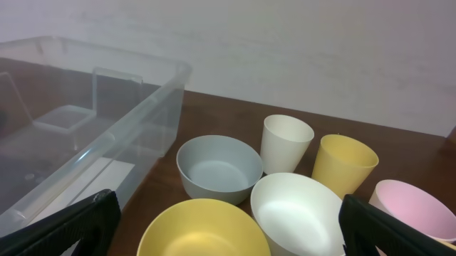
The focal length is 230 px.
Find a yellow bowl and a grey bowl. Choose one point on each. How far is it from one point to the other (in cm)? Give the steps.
Yellow bowl: pixel (203, 227), depth ≈ 26.2 cm
Grey bowl: pixel (219, 162), depth ≈ 38.0 cm
Difference across the image ≈ 5.8 cm
Depth difference = 38.0 - 26.2 = 11.8 cm
Straight-line distance = √(difference across the image² + depth difference²) = √(5.8² + 11.8²) = 13.1 cm
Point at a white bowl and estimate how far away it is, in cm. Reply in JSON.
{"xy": [295, 203], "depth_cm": 31.9}
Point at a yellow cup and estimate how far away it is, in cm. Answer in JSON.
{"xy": [343, 167], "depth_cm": 29.5}
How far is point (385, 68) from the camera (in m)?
0.542
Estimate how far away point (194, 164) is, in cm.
36.2
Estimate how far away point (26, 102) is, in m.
0.371
